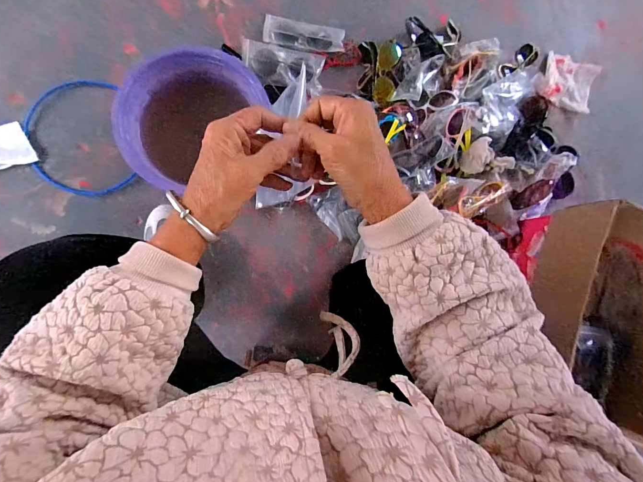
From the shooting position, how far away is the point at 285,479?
16.1cm

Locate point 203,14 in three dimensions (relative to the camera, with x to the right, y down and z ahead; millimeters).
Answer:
(-283, -542, 786)

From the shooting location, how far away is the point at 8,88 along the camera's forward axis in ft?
2.372

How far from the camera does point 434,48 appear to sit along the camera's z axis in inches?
32.12

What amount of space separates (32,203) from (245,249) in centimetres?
45.9

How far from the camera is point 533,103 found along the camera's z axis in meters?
0.834

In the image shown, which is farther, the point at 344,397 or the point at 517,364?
the point at 517,364

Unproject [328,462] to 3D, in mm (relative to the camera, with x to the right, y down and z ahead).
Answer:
(4, 120, 181)

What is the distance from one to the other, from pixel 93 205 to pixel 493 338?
0.792 meters

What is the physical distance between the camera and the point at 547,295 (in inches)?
26.07

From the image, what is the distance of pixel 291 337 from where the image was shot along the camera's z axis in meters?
0.756

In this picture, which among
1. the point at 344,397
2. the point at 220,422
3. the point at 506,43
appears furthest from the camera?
the point at 506,43

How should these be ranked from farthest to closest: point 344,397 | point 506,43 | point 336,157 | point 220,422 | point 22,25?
1. point 506,43
2. point 22,25
3. point 336,157
4. point 344,397
5. point 220,422

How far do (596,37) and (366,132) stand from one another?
111.2 cm

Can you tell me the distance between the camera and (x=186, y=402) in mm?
222

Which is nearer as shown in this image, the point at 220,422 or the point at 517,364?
the point at 220,422

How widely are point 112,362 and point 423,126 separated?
74.2cm

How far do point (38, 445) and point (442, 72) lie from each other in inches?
37.57

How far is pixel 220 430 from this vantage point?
202mm

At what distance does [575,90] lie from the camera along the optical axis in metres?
0.887

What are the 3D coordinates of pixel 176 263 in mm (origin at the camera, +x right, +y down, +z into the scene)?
(-117, 18, 265)

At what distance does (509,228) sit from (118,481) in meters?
0.863

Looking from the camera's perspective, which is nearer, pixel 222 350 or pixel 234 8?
pixel 222 350
